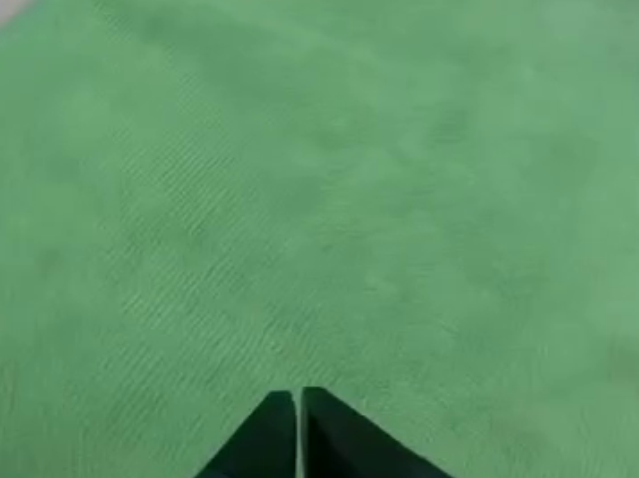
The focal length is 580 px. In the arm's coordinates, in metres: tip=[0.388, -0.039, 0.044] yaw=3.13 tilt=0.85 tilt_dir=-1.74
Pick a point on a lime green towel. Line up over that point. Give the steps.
Lime green towel: at (426, 197)
Going straight down, the gripper lands at: (244, 473)
Error right in the picture ≈ 0.065 m
Error up in the picture ≈ 0.098 m
Picture right, in the arm's axes = (cos(yaw), sin(yaw)) = (cos(3.13), sin(3.13)) = (-1.000, 0.012)
Picture up, in the arm's axes = (-sin(yaw), cos(yaw)) = (-0.012, -1.000)
Move = error right * picture right + error up * picture up = 0.065 * (-1.000, 0.012) + 0.098 * (-0.012, -1.000) = (-0.066, -0.097) m
New position = tip + move = (0.388, -0.039) + (-0.066, -0.097) = (0.322, -0.136) m
Distance to move = sqrt((-0.066)^2 + (-0.097)^2) = 0.117 m
Lined up already (within 0.02 m)? 0.117 >= 0.02, so no
